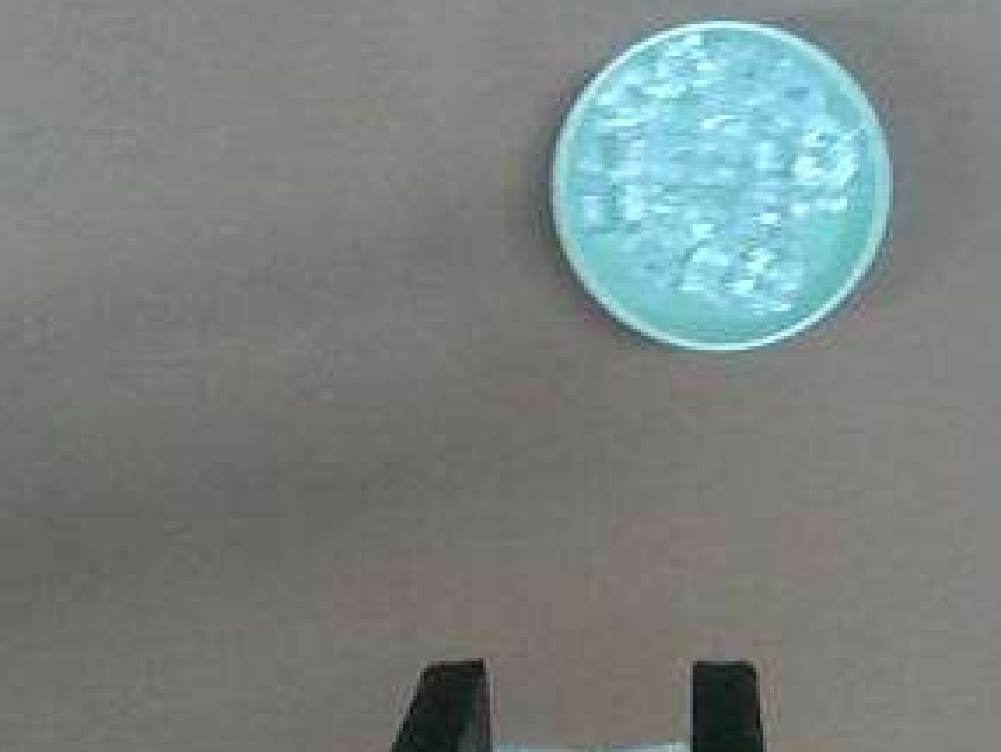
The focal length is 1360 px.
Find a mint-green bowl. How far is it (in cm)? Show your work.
Pixel: (719, 166)
Opposite edges: (571, 110), (869, 259)
Apparent span = √((869 - 571)² + (259 - 110)²) = 333 px
Real span ≈ 13.6 cm
Distance from the camera = focal length · real span / apparent span = 1360 · 13.6 / 333 = 55.5 cm
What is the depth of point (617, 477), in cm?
62.3
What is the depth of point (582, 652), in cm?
63.7
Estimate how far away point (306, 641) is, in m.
0.64
